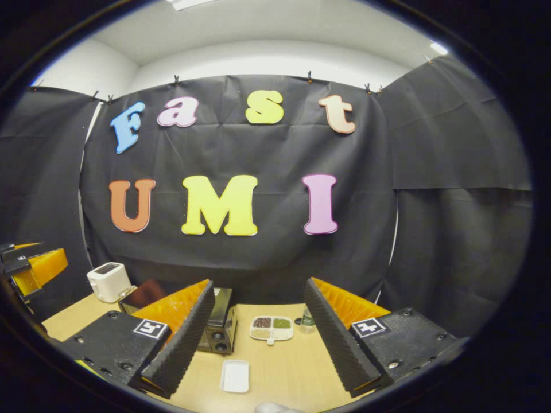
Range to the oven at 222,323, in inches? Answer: 14.0 inches
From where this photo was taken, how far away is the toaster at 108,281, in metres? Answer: 0.475 metres
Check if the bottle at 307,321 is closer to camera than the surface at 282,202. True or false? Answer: true
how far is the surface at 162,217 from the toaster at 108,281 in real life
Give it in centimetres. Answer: 45.9 centimetres
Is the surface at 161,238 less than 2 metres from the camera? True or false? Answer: true
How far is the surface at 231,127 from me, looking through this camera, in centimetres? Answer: 78.0 centimetres
